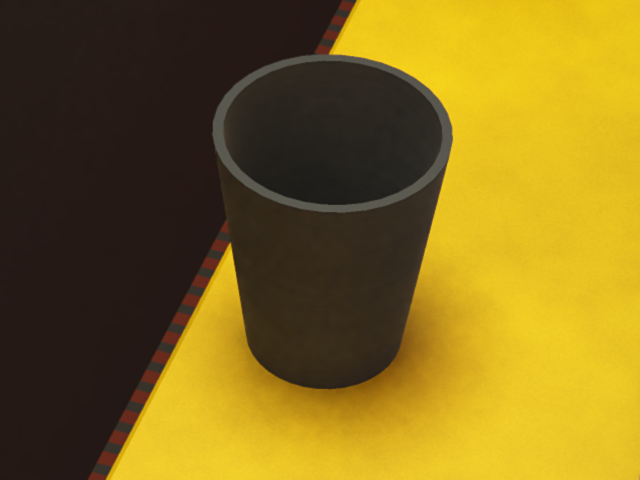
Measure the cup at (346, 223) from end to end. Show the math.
Actual size ≈ 9.9 cm
Endpoints: (319, 55), (372, 377)
Size in pixels = √((372 − 319)² + (377 − 55)²) = 326 px
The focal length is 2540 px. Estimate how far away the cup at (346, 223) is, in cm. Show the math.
Depth = focal length × actual size ÷ size in pixels = 2540 × 9.9 ÷ 326 = 77.1 cm
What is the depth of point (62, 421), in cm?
177.8
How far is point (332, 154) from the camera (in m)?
0.772
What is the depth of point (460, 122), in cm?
86.0
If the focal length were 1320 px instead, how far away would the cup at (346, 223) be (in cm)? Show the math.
Depth = focal length × actual size ÷ size in pixels = 1320 × 9.9 ÷ 326 = 40.1 cm
